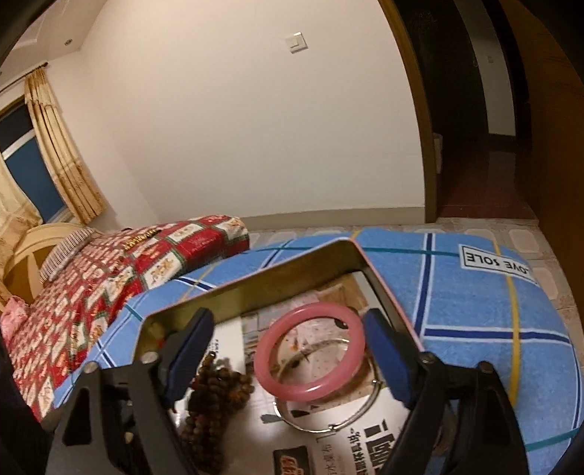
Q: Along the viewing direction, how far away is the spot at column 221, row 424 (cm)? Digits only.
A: 12.0
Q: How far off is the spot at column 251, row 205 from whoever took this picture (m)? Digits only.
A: 1.560
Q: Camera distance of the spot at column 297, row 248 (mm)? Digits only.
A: 253
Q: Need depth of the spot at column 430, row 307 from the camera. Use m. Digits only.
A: 0.140
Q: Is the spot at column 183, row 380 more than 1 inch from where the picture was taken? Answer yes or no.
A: Yes
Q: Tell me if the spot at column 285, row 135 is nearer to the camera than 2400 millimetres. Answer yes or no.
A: Yes
